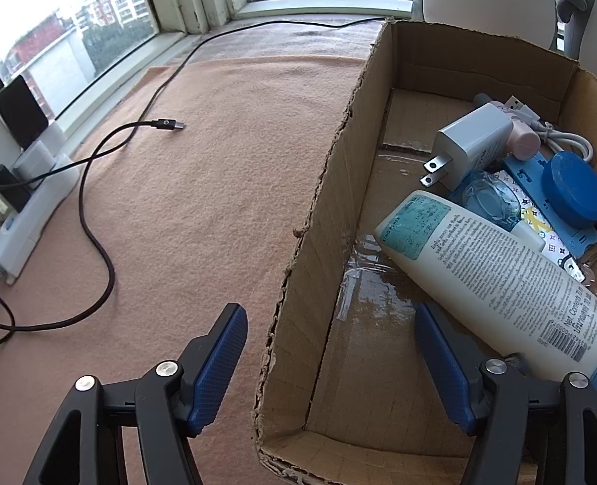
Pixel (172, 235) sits 176 mm from the camera.
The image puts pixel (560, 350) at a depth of 74 mm.
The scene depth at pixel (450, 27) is 159 mm.
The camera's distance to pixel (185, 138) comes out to 227 mm.
